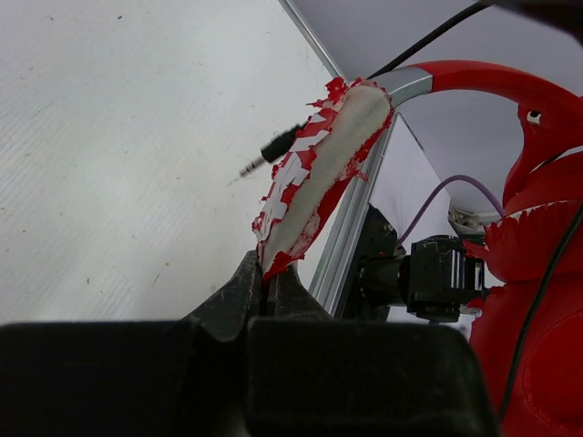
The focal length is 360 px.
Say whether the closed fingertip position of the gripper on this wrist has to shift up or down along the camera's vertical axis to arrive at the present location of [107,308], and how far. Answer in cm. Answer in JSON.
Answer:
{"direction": "down", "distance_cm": 4.4}

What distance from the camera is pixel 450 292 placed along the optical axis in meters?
0.347

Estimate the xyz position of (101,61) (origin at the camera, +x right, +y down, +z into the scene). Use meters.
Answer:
(-0.140, -0.122, 0.270)

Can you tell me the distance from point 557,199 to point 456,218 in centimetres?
61.8

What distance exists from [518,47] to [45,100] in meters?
0.521

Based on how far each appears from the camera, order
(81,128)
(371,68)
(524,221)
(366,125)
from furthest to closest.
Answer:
(371,68), (81,128), (524,221), (366,125)

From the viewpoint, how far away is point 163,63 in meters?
0.306

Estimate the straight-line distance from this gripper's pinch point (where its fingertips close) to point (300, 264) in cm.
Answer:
24.6

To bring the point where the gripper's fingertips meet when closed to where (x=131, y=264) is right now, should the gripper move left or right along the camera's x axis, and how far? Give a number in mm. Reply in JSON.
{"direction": "left", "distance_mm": 109}

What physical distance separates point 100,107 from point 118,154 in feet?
0.118

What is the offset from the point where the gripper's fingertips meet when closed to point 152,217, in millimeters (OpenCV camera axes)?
(-99, -21, 134)

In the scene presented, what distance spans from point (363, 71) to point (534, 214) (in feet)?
1.518

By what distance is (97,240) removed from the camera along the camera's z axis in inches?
9.92

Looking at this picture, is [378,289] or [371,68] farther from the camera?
[371,68]

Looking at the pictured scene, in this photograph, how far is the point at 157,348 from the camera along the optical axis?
3.4 cm

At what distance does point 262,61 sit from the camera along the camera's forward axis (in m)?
0.392

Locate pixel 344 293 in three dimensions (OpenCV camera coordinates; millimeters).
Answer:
(72, 86, 427)

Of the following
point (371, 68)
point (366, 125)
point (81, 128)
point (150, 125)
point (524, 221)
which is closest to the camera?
point (366, 125)

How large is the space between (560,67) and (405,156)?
22.5cm

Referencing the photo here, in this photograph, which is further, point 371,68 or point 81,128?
point 371,68

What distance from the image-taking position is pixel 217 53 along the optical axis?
1.143ft

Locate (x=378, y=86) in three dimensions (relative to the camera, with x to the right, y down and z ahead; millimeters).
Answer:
(28, -40, 106)

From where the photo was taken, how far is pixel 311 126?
0.112m

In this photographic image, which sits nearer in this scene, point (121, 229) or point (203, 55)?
point (121, 229)

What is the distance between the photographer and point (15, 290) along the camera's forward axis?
0.710ft

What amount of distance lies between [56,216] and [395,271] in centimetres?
33.6

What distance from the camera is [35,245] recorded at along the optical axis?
22.6 cm
